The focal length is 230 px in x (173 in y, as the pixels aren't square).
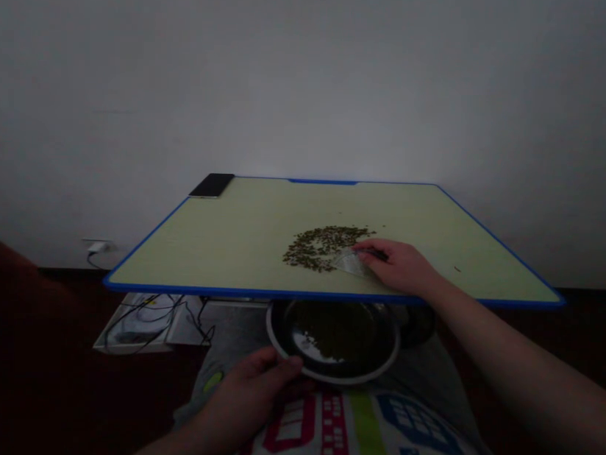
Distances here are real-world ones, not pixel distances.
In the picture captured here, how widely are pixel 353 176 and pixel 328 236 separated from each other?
0.972ft

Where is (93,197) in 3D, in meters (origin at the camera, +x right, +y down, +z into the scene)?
(-0.748, -0.143, 0.824)

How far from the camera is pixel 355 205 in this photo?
64.8 cm

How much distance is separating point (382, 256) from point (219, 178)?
48.7 cm

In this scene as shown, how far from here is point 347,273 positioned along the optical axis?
1.176 feet

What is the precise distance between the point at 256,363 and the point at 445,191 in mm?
644

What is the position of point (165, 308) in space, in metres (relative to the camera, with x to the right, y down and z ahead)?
(-0.527, 0.410, 0.926)

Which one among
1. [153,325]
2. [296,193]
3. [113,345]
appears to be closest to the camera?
[296,193]

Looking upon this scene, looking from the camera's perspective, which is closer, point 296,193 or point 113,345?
point 296,193

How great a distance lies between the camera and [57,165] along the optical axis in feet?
2.493

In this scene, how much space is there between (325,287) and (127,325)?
0.913 metres

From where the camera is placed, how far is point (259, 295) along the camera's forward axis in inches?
14.04

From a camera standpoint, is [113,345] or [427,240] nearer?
[427,240]

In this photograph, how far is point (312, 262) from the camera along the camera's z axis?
0.372 m

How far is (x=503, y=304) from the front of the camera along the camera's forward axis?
0.971ft

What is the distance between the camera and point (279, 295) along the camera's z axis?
0.354m

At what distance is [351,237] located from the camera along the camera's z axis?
0.424 metres

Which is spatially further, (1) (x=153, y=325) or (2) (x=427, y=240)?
(1) (x=153, y=325)

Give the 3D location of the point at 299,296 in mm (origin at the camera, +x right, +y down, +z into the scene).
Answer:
(-5, 133, 353)

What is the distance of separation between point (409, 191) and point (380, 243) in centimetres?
37.8

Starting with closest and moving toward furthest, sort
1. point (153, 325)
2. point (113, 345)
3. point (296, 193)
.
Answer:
point (296, 193)
point (113, 345)
point (153, 325)

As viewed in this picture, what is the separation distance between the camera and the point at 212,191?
1.831 ft

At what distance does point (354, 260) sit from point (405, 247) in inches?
3.34
